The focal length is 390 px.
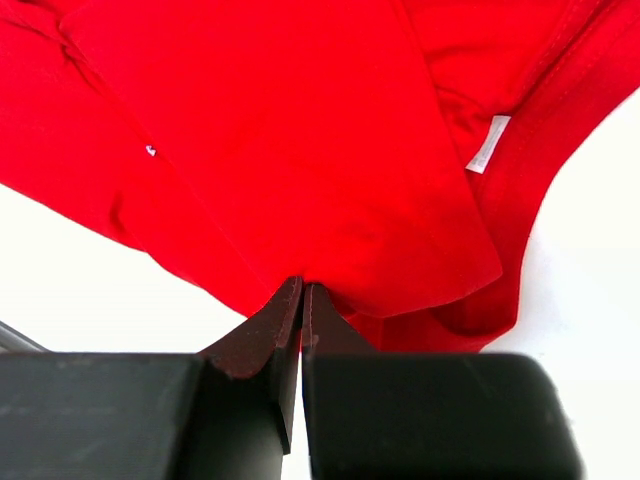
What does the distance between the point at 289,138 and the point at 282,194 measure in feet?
0.089

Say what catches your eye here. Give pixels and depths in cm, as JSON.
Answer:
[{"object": "small white label", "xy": [487, 143], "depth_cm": 16.3}]

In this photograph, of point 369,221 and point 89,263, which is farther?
point 89,263

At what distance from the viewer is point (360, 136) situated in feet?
0.584

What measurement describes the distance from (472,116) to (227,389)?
152 millimetres

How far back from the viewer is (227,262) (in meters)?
0.221

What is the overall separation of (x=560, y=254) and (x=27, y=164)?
0.307 meters

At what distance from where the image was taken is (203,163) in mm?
202

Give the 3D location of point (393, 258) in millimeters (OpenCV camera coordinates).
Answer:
(34, 6, 181)

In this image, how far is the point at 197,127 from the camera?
0.199 meters

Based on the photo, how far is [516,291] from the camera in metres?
0.170

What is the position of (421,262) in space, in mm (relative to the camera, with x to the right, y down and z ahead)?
(46, 8, 180)

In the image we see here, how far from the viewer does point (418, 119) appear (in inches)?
6.59

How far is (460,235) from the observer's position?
0.173 metres

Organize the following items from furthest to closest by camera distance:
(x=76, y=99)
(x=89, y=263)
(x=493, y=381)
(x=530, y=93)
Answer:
(x=89, y=263), (x=76, y=99), (x=530, y=93), (x=493, y=381)

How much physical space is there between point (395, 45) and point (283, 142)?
0.065m

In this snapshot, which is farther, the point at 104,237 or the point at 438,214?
the point at 104,237

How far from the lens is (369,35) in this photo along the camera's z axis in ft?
0.540
